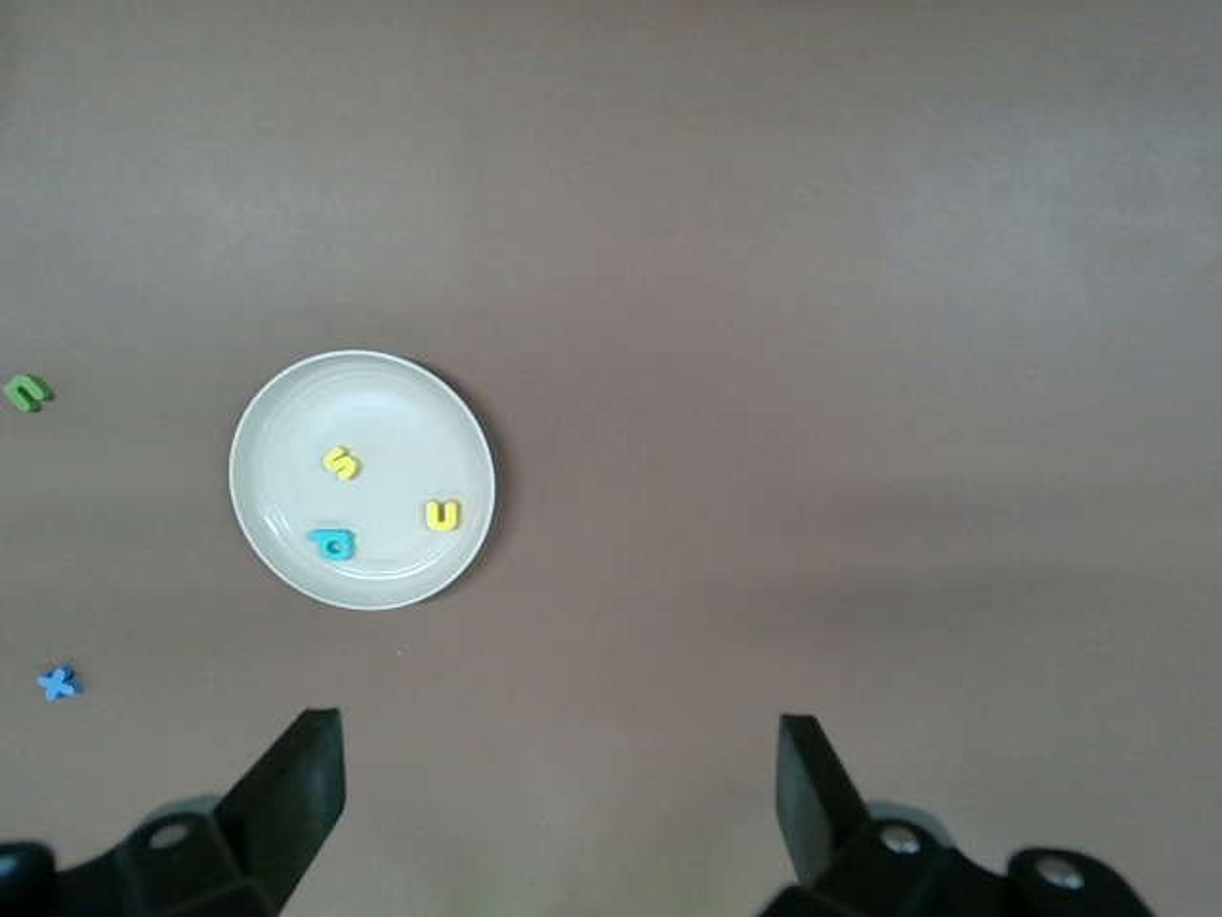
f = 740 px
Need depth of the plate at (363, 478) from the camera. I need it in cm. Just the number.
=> 56.9
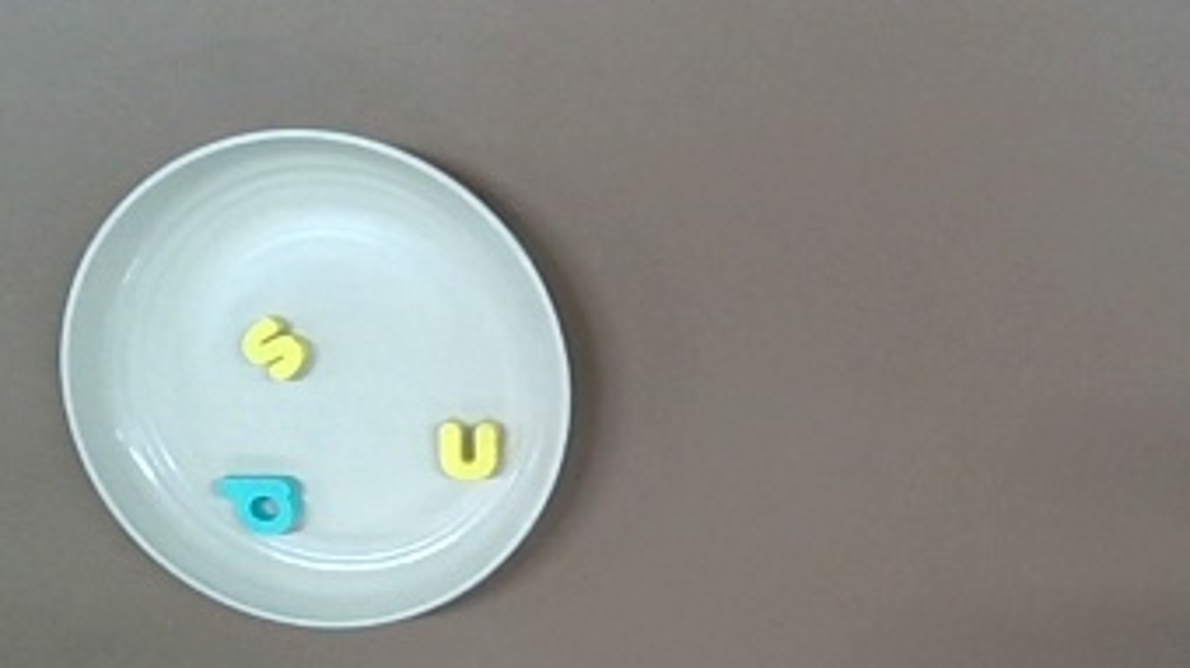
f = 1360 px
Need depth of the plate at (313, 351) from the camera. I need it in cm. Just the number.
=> 54.3
